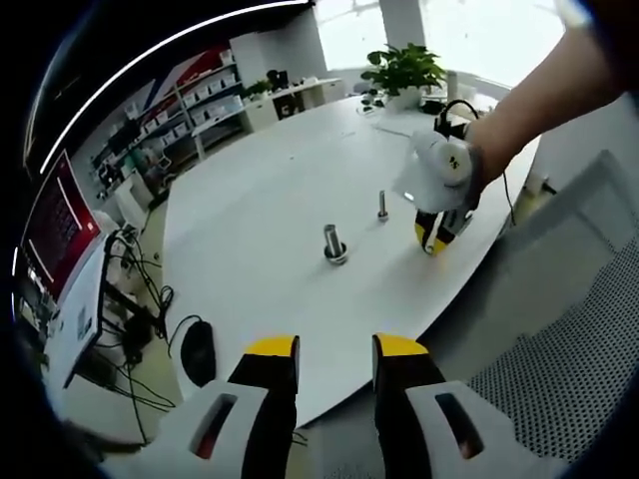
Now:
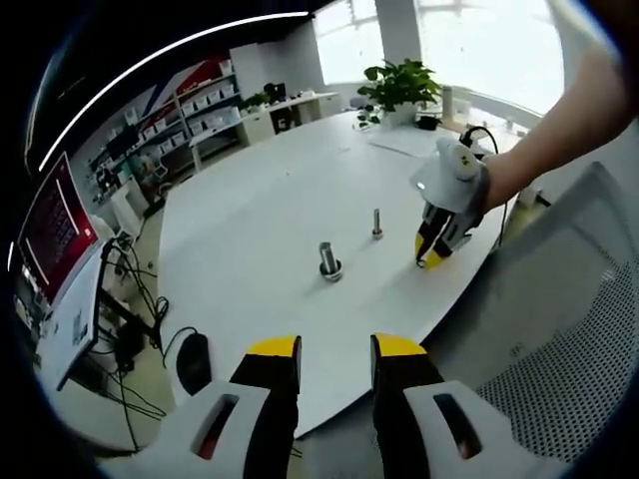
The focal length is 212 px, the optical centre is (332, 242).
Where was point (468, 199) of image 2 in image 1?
moved
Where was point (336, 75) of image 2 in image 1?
[339, 60]
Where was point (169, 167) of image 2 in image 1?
[172, 158]
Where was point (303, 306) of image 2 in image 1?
[307, 291]
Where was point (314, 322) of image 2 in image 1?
[318, 309]
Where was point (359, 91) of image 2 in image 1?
[363, 76]
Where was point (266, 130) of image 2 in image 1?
[269, 117]
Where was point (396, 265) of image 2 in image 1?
[403, 248]
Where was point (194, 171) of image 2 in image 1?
[197, 160]
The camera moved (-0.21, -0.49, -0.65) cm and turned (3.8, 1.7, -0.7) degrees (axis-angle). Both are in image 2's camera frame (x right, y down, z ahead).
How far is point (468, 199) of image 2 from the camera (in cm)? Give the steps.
In image 1: it moved, so can't triangulate
Depth by eye ≈ 18.9 cm
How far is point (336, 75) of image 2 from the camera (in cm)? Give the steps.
In image 1: (339, 60)
Lens distortion: too large to triangulate
Depth by eye ≈ 328.4 cm
